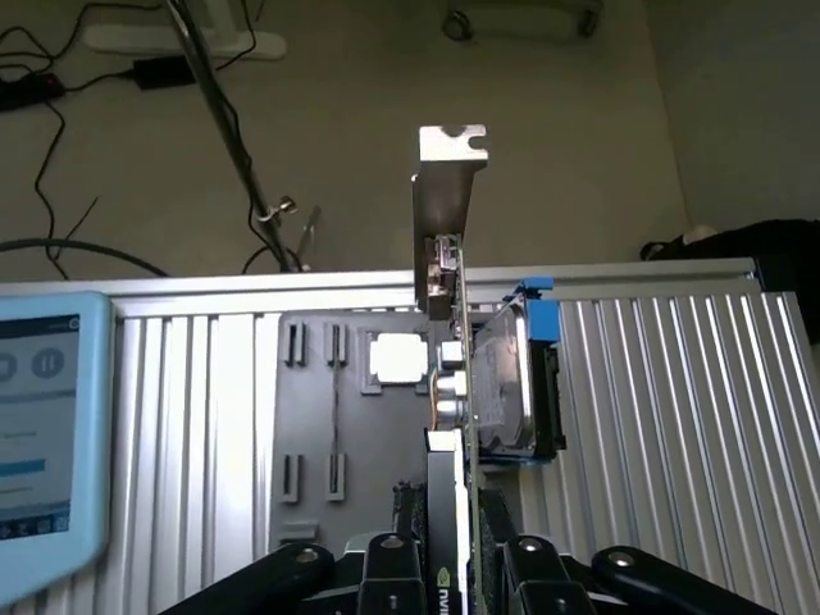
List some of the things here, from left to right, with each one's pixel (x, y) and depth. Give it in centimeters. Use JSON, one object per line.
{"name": "light blue tablet", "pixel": [55, 350], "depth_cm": 39.5}
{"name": "black power adapter", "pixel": [149, 73], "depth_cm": 142.8}
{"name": "metal pole", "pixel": [194, 45], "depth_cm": 35.1}
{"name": "gray plastic tray", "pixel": [381, 428], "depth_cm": 43.2}

